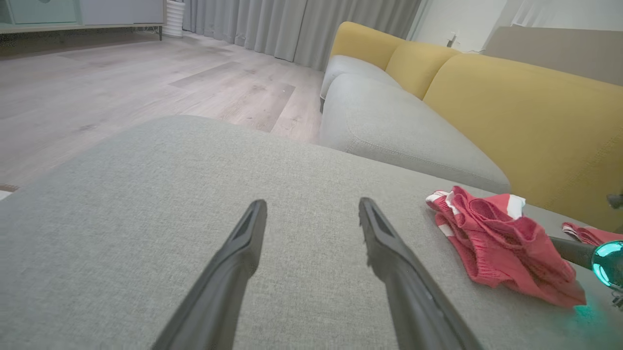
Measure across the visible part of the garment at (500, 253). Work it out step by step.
Actual span ≈ 8.2 cm
Endpoints: (468, 276), (541, 226)
Span in pixels = √((541 - 468)² + (276 - 226)²) = 88 px
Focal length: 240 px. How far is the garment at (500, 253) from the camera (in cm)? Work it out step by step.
Depth = focal length × actual span / span in pixels = 240 × 8.2 / 88 = 22.4 cm
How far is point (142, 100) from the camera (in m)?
1.216
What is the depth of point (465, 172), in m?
0.670
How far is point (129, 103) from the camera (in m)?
1.161
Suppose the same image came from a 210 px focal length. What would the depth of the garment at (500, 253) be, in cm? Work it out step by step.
Depth = focal length × actual span / span in pixels = 210 × 8.2 / 88 = 19.6 cm
